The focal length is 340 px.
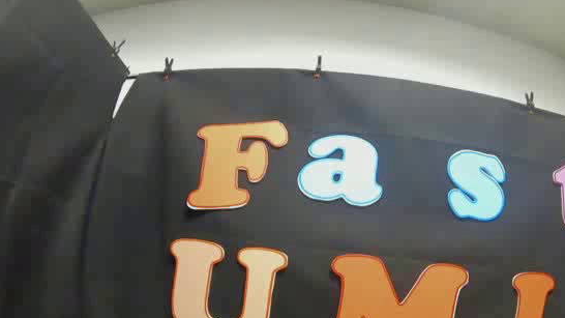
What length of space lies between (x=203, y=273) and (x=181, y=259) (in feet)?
0.25

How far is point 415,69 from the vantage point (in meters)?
2.37

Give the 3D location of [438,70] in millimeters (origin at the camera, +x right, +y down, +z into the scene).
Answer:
(1191, -854, 2348)

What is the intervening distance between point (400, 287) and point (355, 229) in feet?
0.65

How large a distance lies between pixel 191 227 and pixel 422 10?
121.55 inches

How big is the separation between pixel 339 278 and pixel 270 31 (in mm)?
2576

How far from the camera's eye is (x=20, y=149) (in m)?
0.63

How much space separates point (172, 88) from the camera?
1183 millimetres

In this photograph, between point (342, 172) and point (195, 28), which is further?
point (195, 28)

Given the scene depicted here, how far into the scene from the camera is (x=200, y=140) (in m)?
1.01

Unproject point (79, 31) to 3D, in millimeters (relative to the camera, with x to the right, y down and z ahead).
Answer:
(-671, -540, 894)

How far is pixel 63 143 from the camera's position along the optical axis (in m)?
0.79

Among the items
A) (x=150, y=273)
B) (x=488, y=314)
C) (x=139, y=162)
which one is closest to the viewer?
(x=488, y=314)

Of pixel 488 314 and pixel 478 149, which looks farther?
pixel 478 149

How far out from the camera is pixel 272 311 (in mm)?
689

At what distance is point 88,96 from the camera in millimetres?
936

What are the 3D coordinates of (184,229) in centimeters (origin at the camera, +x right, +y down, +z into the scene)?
(-26.4, 20.5, 83.9)

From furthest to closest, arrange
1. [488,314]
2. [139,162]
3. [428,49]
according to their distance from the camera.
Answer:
[428,49], [139,162], [488,314]

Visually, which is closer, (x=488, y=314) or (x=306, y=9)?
(x=488, y=314)

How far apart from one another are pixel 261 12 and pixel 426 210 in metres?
2.77

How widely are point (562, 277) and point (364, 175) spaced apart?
677 millimetres

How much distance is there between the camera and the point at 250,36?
2714mm

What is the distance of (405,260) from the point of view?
721mm
